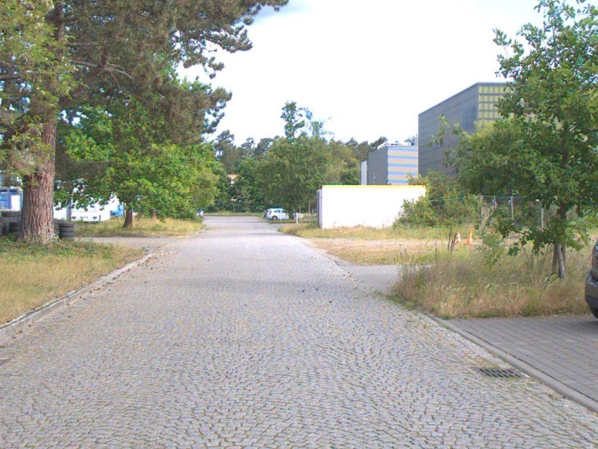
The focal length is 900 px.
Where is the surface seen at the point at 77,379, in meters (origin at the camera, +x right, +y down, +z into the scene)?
(-2.08, 1.39, 8.47)

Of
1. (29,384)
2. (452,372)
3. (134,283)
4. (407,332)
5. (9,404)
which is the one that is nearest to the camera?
(9,404)

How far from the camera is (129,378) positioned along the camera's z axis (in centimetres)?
832

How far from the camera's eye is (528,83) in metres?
15.1

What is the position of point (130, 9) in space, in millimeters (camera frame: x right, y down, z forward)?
(-3299, -3988, 17486)

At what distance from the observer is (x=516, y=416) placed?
6995mm

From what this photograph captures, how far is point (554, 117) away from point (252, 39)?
49.5 feet

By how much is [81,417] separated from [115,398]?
594 mm

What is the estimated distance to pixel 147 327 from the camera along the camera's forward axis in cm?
1207

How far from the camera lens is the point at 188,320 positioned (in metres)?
12.6

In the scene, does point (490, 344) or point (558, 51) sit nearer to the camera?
point (490, 344)

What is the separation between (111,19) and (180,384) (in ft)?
38.4

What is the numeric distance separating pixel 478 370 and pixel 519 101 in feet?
26.1

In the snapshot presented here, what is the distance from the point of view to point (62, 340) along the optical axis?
11060mm

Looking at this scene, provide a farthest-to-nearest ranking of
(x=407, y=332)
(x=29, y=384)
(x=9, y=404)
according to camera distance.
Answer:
(x=407, y=332) → (x=29, y=384) → (x=9, y=404)

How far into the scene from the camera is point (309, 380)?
27.1 feet

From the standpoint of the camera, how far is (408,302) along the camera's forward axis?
1563cm

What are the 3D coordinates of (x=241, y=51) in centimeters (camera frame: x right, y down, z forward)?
(-191, -541, 2944)

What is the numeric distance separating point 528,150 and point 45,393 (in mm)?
10055

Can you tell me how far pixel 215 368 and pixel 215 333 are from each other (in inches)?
102

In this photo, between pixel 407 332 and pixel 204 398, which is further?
pixel 407 332

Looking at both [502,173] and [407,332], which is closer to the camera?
[407,332]

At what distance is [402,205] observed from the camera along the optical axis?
5295 cm
